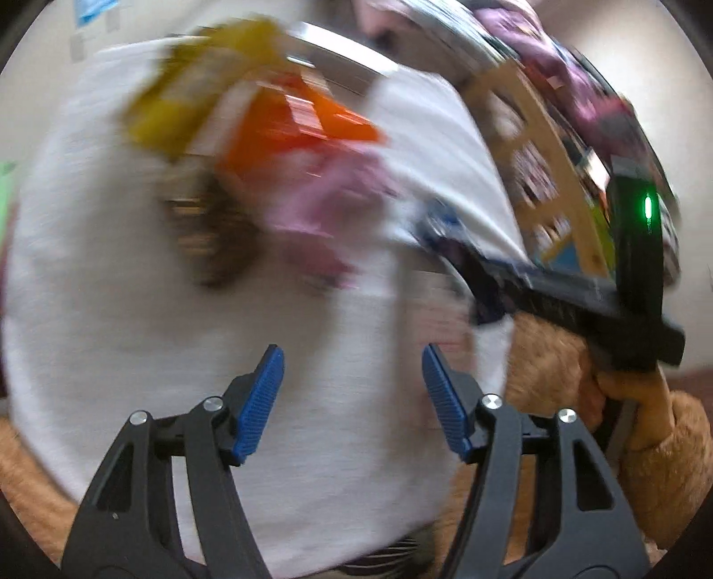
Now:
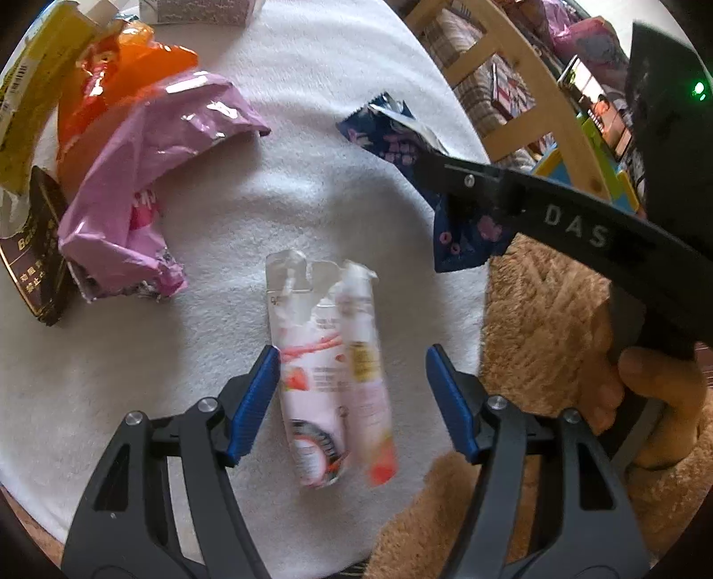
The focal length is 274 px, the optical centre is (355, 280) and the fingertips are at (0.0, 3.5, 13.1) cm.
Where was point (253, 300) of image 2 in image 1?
[383, 306]
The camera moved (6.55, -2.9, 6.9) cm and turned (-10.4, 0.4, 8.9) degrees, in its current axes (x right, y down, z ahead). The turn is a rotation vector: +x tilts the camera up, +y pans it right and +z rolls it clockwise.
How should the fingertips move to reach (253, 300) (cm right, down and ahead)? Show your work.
Match in image 1: (383, 306)
Lens distortion: small
With the camera's turn undone = (383, 306) rotated by (10.4, -0.4, -8.9) degrees = (381, 252)
Parallax in x = 381 − 253 = 128 px
Pixels from centre = 381 − 355 = 26 px
Depth = (focal length × move right − pixels from centre × move ahead) ÷ parallax = (274 × 6.55 − 26 × 6.9) ÷ 128 = (1794.7 − 179.4) ÷ 128 = 1615.3 ÷ 128 = 12.6 cm
Right of the camera ≈ -4.9 cm
Down from the camera ≈ 1.0 cm
Offset = (right, down, depth) − fingertips = (-4.9, 1.0, 12.6) − (0.0, 3.5, 13.1) = (-4.9, -2.5, -0.5) cm
Between the fingers? no
